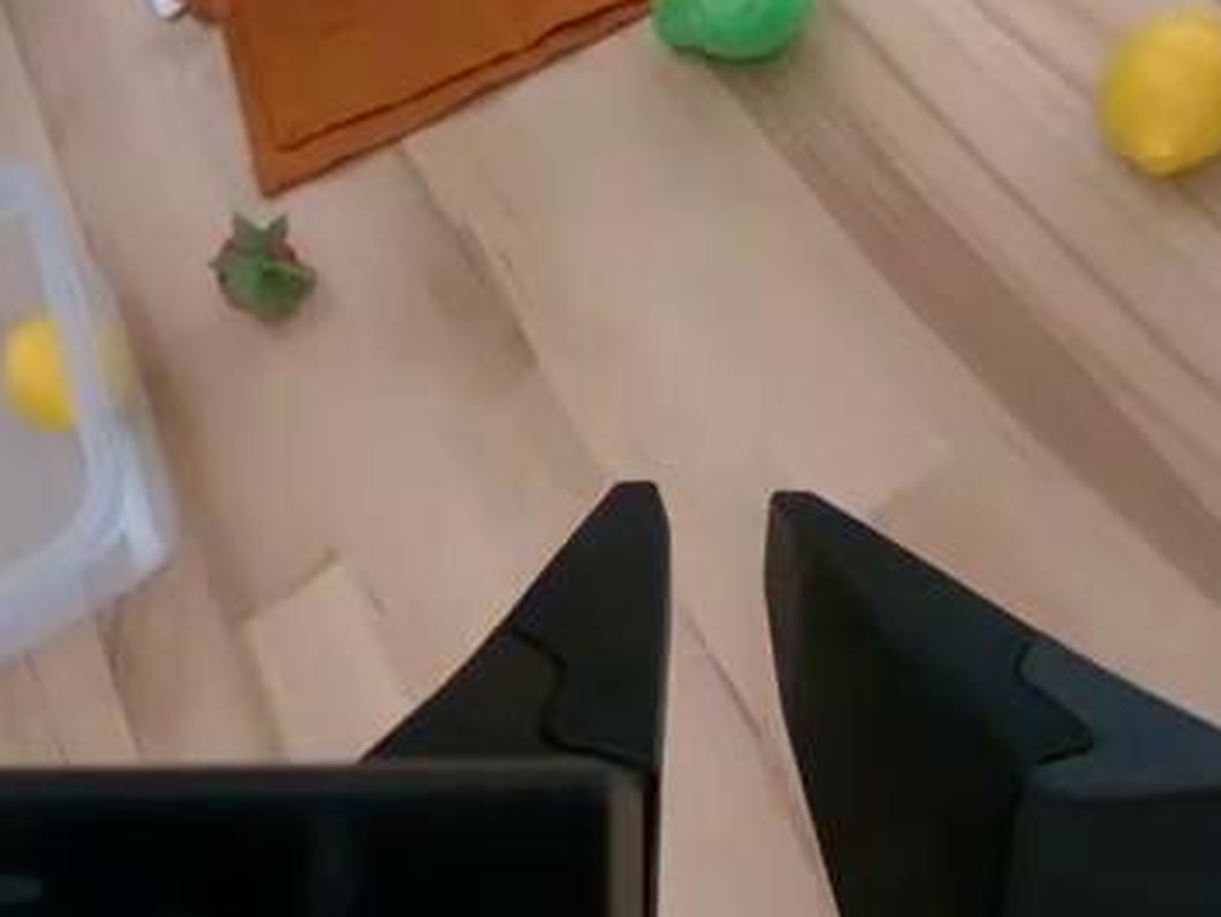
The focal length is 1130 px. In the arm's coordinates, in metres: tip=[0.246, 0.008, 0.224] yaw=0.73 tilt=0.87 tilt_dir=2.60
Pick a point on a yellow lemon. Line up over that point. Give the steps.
Yellow lemon: pixel (1174, 98)
Going straight down, the gripper lands at: (904, 779)
Error right in the picture ≈ 0.101 m
Error up in the picture ≈ 0.180 m
Picture right, in the arm's axes = (cos(yaw), sin(yaw)) = (cos(0.73), sin(0.73)) = (0.745, 0.667)
Picture up, in the arm's axes = (-sin(yaw), cos(yaw)) = (-0.667, 0.745)
Move = error right × picture right + error up × picture up = 0.101 × (0.745, 0.667) + 0.180 × (-0.667, 0.745) = (-0.045, 0.201) m
Goal = tip + move = (0.246, 0.008) + (-0.045, 0.201) = (0.201, 0.209) m
Distance to move = √((-0.045)² + 0.201²) = 0.206 m
Lined up already (within 0.02 m)? 0.206 ≥ 0.02, so no
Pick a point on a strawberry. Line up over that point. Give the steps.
Strawberry: pixel (268, 282)
Going straight down, the gripper lands at: (904, 779)
Error right in the picture ≈ -0.205 m
Error up in the picture ≈ 0.174 m
Picture right, in the arm's axes = (cos(yaw), sin(yaw)) = (cos(0.73), sin(0.73)) = (0.745, 0.667)
Picture up, in the arm's axes = (-sin(yaw), cos(yaw)) = (-0.667, 0.745)
Move = error right × picture right + error up × picture up = -0.205 × (0.745, 0.667) + 0.174 × (-0.667, 0.745) = (-0.269, -0.007) m
Goal = tip + move = (0.246, 0.008) + (-0.269, -0.007) = (-0.023, 0.001) m
Distance to move = √((-0.269)² + (-0.007)²) = 0.269 m
Lined up already (within 0.02 m)? 0.269 ≥ 0.02, so no
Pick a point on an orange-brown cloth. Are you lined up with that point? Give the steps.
Orange-brown cloth: pixel (392, 5)
Going straight down, the gripper lands at: (904, 779)
Error right in the picture ≈ -0.172 m
Error up in the picture ≈ 0.310 m
Picture right, in the arm's axes = (cos(yaw), sin(yaw)) = (cos(0.73), sin(0.73)) = (0.745, 0.667)
Picture up, in the arm's axes = (-sin(yaw), cos(yaw)) = (-0.667, 0.745)
Move = error right × picture right + error up × picture up = -0.172 × (0.745, 0.667) + 0.310 × (-0.667, 0.745) = (-0.335, 0.116) m
Goal = tip + move = (0.246, 0.008) + (-0.335, 0.116) = (-0.089, 0.124) m
Distance to move = √((-0.335)² + 0.116²) = 0.355 m
Lined up (within 0.02 m)? 0.355 ≥ 0.02, so no
